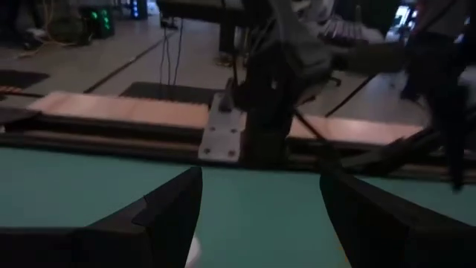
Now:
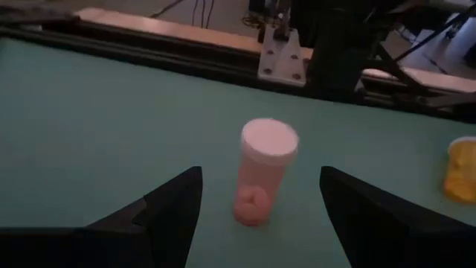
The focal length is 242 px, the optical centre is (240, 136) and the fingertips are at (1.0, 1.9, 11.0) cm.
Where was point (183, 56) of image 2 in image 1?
[136, 140]
